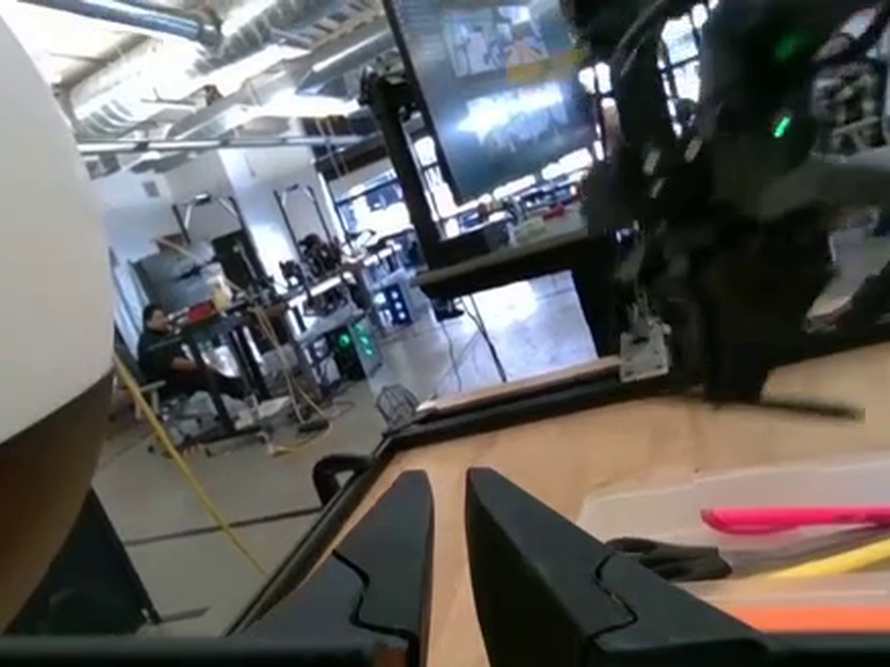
Once the picture is given a quarter turn to the left, is the yellow pen at pixel [846, 561] positioned lower or higher than the small black-handled scissors at pixel [676, 561]?
higher

Sweeping across the picture rightward, which of the yellow pen at pixel [846, 561] or the small black-handled scissors at pixel [676, 561] gets touched first?
the small black-handled scissors

